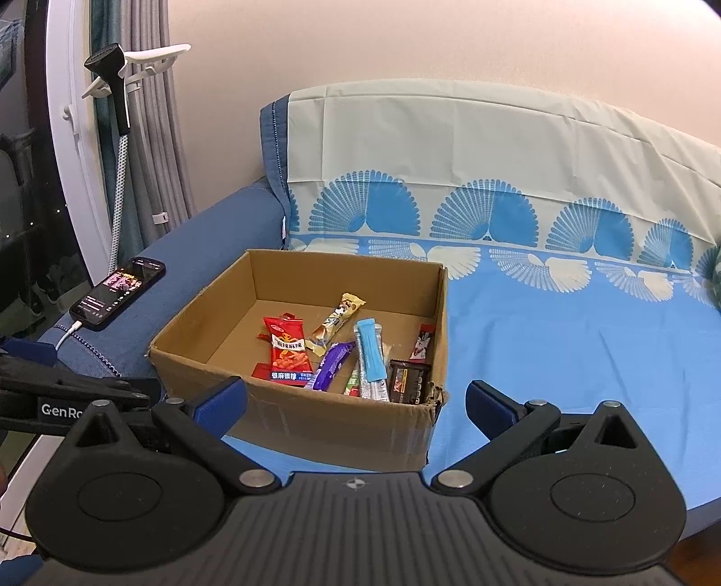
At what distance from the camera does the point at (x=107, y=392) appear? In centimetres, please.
11.3 centimetres

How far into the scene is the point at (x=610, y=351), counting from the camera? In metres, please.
0.488 metres

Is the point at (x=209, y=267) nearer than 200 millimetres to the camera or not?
no

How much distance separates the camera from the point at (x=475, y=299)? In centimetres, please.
65.3 centimetres

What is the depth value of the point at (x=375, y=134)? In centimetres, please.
73.8 centimetres

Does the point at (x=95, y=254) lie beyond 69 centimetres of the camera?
yes

